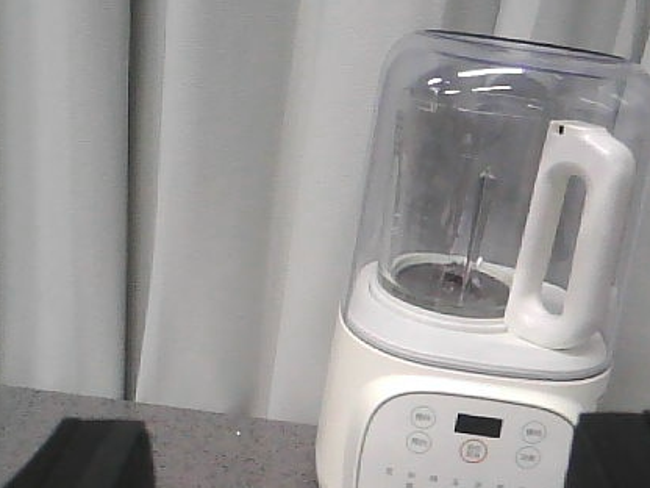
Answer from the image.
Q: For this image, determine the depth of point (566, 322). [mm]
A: 513 mm from the camera.
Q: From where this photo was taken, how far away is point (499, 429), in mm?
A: Depth: 494 mm.
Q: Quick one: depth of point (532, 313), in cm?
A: Roughly 53.2 cm from the viewpoint.
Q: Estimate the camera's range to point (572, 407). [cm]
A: Estimated at 49.5 cm.
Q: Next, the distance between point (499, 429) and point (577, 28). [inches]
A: Roughly 13.4 in.
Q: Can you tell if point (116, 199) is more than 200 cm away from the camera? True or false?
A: false
